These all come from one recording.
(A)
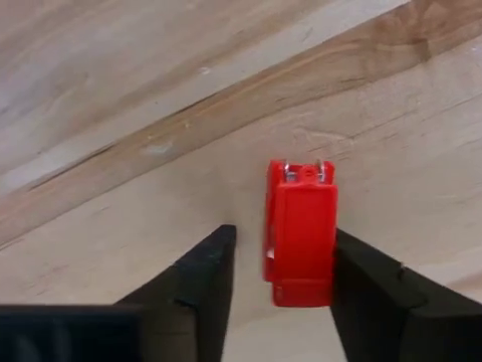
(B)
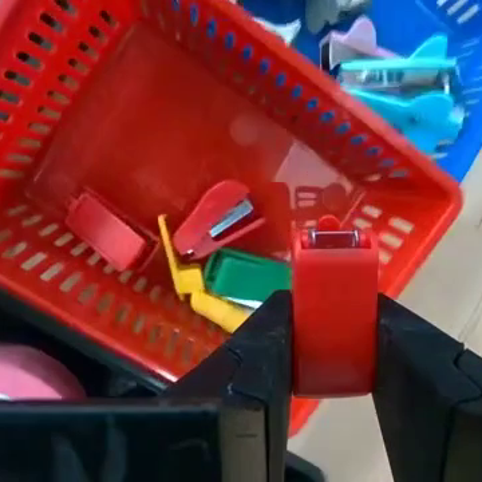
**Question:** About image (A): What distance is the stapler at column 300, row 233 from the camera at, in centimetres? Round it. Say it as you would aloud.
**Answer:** Eight centimetres.

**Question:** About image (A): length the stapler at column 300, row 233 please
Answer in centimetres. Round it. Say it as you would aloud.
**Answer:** Four centimetres.

